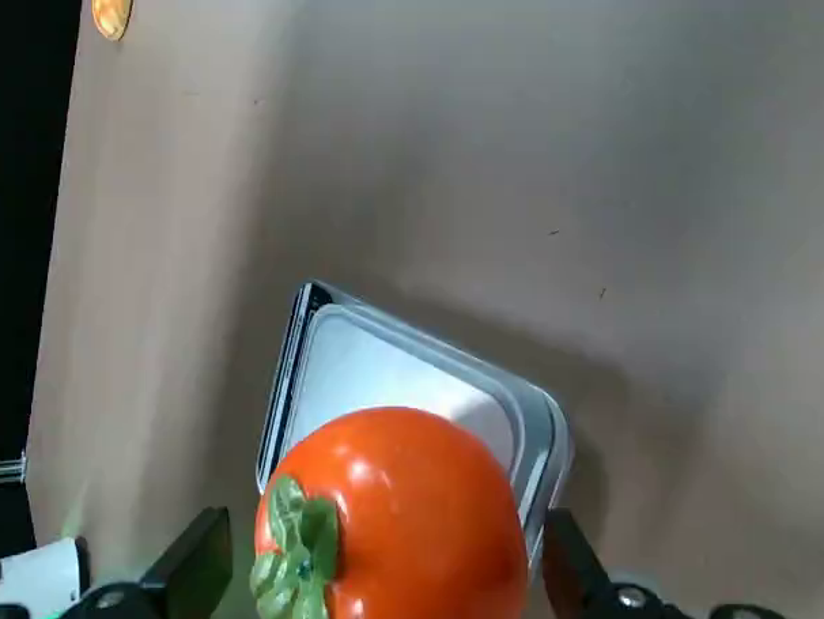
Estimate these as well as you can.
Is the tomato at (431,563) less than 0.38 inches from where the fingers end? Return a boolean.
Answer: False
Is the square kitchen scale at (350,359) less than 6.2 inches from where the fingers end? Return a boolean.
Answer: True
